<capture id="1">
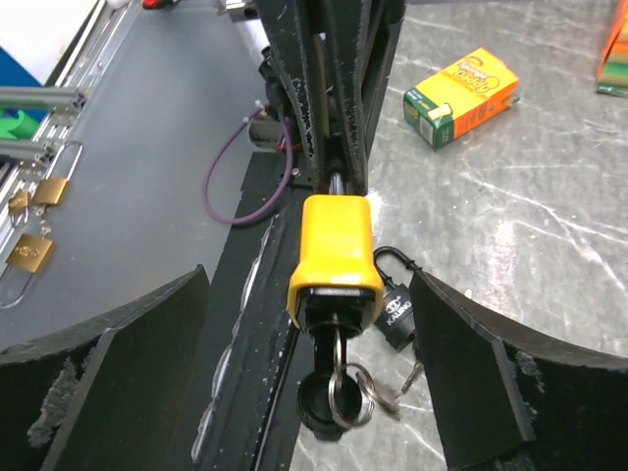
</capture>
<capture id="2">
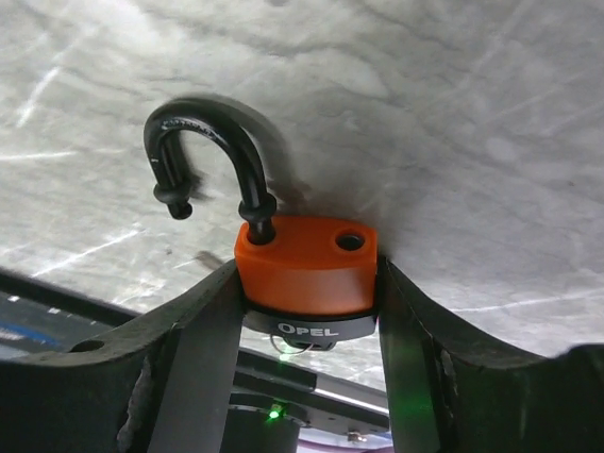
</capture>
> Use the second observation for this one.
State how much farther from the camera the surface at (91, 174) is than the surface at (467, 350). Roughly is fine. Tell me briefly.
About 6 cm further away.
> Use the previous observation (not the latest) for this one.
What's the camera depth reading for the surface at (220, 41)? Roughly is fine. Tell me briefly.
Its depth is about 69 cm.
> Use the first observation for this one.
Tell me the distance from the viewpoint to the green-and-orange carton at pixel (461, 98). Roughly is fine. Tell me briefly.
That's 46 cm.
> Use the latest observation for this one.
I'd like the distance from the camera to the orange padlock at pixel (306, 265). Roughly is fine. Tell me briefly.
It's 12 cm away.
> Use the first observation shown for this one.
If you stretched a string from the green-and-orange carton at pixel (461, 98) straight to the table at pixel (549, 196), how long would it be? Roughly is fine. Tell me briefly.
approx 15 cm
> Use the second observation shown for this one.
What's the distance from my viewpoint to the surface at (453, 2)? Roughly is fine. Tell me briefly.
About 7 cm.
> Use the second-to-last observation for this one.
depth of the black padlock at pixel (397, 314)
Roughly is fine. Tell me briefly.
Somewhere near 40 cm.
